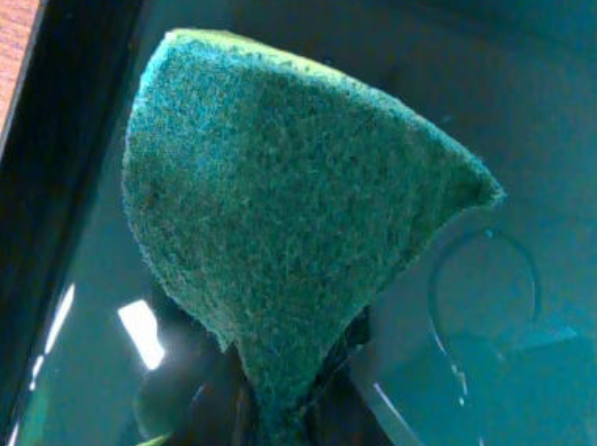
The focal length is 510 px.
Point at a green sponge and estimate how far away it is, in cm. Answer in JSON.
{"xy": [298, 185], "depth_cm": 8.1}
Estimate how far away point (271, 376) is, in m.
0.083
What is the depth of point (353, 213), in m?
0.082
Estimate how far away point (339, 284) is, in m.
0.084
